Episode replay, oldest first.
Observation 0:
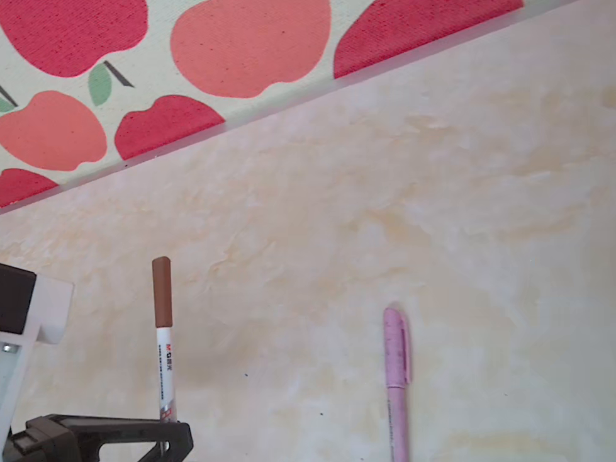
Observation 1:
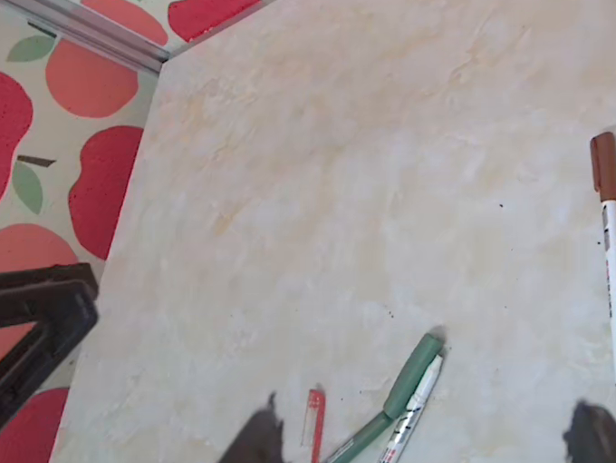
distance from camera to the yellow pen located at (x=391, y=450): 42.9 cm
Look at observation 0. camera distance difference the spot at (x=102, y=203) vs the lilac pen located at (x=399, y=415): 25.9 cm
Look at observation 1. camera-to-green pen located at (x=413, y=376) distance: 42.5 cm
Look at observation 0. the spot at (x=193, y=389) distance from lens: 38.8 cm
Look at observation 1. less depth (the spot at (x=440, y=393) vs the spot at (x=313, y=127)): the spot at (x=440, y=393)
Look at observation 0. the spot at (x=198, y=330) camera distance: 41.6 cm
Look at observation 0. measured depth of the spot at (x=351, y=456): 32.0 cm
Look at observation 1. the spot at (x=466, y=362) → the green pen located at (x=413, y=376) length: 3.8 cm
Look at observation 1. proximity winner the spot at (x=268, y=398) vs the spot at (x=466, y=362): the spot at (x=466, y=362)
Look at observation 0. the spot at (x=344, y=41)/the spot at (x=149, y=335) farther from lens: the spot at (x=344, y=41)
